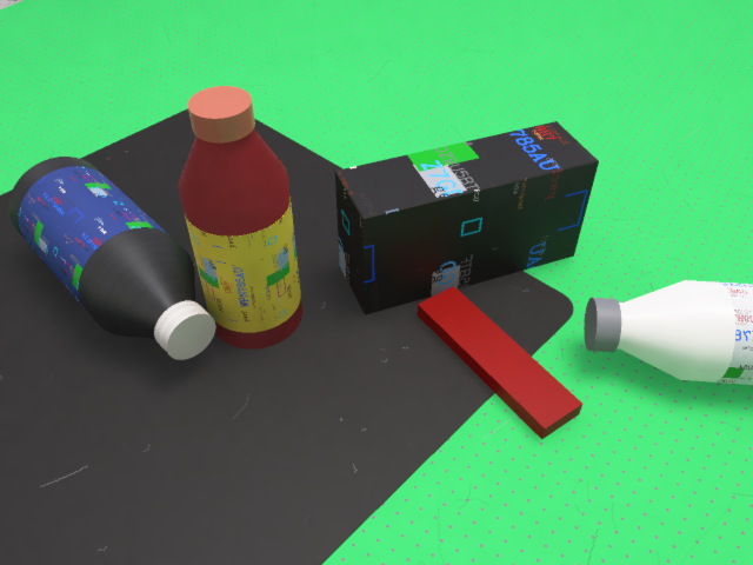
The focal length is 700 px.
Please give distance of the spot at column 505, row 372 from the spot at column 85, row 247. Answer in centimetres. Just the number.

24

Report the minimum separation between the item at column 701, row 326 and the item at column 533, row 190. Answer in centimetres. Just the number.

6

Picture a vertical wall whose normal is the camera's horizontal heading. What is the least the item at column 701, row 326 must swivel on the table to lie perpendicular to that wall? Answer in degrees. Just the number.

85

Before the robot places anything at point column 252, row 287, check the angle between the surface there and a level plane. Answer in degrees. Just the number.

90

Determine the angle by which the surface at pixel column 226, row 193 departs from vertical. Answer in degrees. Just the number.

27

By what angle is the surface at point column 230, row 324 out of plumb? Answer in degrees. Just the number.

1

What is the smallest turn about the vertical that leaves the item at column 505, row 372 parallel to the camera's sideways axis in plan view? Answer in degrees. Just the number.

55

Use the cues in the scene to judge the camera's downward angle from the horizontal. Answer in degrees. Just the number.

44

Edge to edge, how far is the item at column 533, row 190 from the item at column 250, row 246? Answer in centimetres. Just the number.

3

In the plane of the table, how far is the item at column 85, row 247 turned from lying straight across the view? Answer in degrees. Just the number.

47

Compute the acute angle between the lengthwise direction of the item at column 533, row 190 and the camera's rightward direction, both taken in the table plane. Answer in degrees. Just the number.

21

